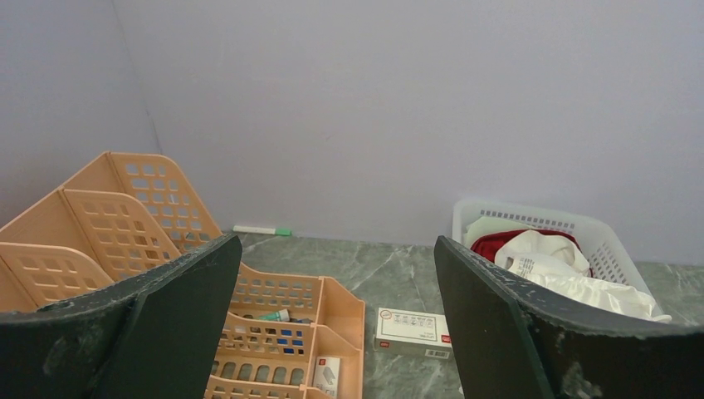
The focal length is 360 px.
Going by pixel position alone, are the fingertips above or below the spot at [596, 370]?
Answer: above
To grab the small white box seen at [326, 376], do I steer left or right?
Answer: left
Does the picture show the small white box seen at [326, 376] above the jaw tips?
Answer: no
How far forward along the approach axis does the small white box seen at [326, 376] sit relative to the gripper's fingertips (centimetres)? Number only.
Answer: 3.1
